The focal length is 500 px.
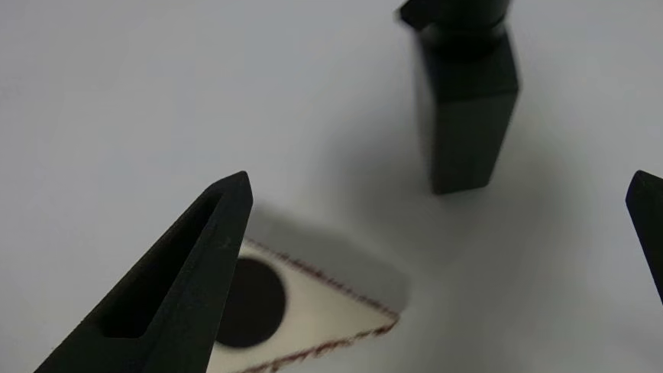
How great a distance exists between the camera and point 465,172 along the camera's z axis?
0.870 ft

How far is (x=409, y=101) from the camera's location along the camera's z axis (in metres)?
0.322

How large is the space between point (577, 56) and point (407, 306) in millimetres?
204

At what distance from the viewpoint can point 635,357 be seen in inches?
9.57

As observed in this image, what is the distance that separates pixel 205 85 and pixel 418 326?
0.693 feet

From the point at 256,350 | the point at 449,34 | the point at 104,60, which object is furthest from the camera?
the point at 104,60

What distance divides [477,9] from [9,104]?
1.075 ft

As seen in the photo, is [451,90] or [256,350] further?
[256,350]

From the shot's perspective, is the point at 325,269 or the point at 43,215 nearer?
the point at 325,269

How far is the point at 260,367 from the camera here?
0.223 m

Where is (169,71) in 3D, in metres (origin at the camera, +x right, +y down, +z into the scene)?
(-0.108, -0.077, 0.357)

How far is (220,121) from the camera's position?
33.6cm

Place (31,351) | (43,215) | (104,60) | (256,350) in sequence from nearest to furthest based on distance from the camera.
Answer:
(256,350) → (31,351) → (43,215) → (104,60)

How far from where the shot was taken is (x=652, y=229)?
106 mm

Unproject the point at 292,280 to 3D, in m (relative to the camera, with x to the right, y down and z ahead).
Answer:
(-0.017, 0.043, 0.231)

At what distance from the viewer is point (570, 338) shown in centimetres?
25.2

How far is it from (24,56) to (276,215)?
0.222m

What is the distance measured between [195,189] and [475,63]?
19.4 cm

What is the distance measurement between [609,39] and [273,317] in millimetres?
285

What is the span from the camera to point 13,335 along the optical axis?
30.0 cm

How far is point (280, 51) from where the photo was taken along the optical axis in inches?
13.82

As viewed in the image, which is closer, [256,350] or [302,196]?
[256,350]

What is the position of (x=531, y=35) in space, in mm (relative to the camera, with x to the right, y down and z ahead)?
(138, -104, 333)
